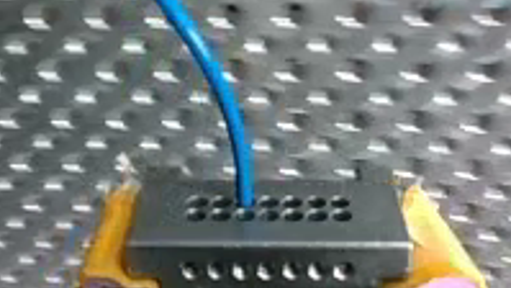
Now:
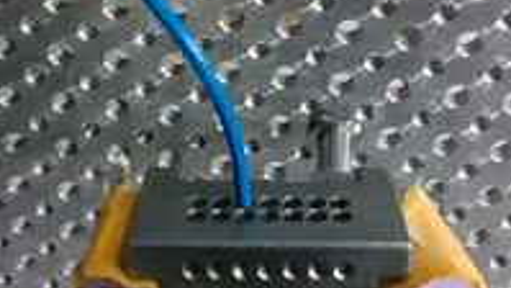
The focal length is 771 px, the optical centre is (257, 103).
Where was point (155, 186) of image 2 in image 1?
on the gripper
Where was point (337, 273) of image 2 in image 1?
moved
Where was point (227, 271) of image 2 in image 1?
moved
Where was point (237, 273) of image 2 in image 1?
moved
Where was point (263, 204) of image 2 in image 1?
on the gripper
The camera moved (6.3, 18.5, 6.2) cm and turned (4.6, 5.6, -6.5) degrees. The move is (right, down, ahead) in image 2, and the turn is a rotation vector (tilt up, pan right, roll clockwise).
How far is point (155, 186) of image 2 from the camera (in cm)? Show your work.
Match in image 1: it moves with the camera, so can't triangulate
Estimated depth ≈ 13.2 cm
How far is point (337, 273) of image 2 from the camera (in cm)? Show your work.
Match in image 1: it moved, so can't triangulate
Estimated depth ≈ 12.0 cm
